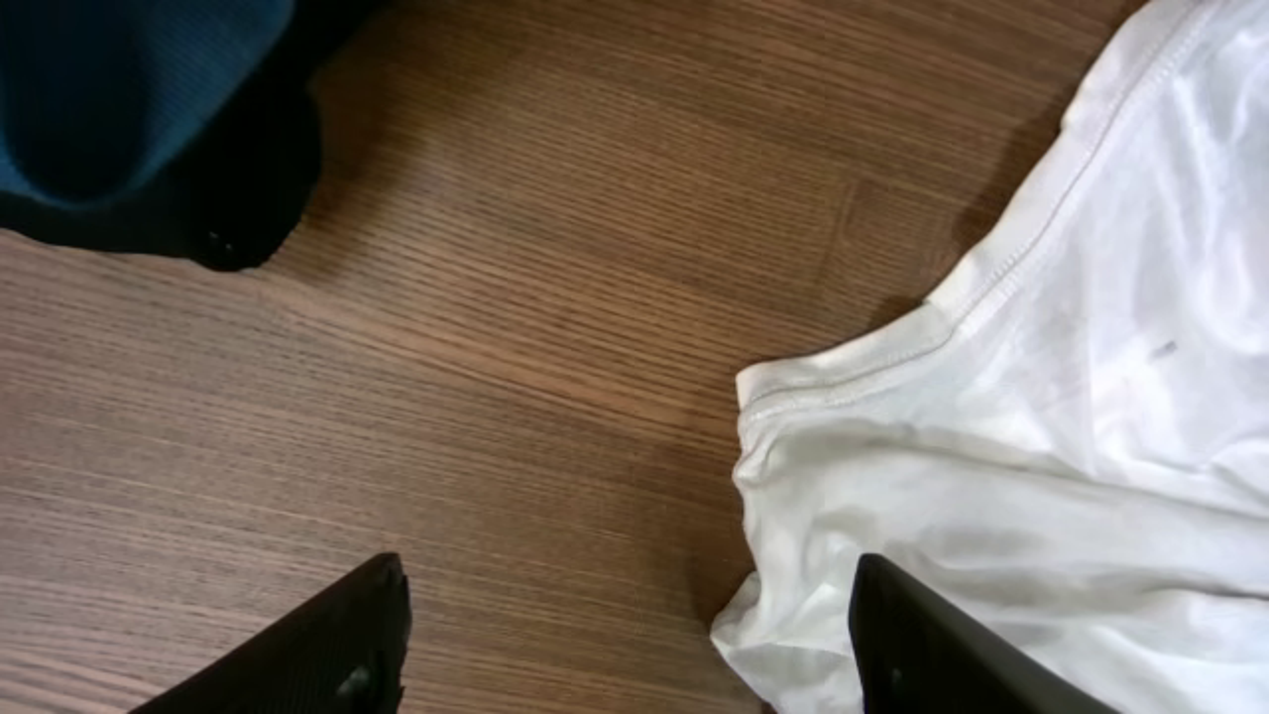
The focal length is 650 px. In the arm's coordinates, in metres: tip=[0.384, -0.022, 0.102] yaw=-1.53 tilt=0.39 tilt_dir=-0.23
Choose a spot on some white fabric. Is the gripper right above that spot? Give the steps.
White fabric: pixel (1020, 445)
Where the gripper would land: (594, 435)
Offset right in the picture ≈ 0.149 m
Offset up in the picture ≈ -0.006 m
Picture right, in the arm's axes = (cos(yaw), sin(yaw)) = (cos(-1.53), sin(-1.53)) = (0.041, -0.999)
Picture up, in the arm's axes = (-sin(yaw), cos(yaw)) = (0.999, 0.041)
Move = offset right × picture right + offset up × picture up = 0.149 × (0.041, -0.999) + (-0.006) × (0.999, 0.041) = (0.000, -0.149) m
Target = tip + move = (0.384, -0.022) + (0.000, -0.149) = (0.384, -0.171) m
Distance to move = √(0.000² + (-0.149)²) = 0.149 m
Lined up (within 0.02 m)? 0.149 ≥ 0.02, so no
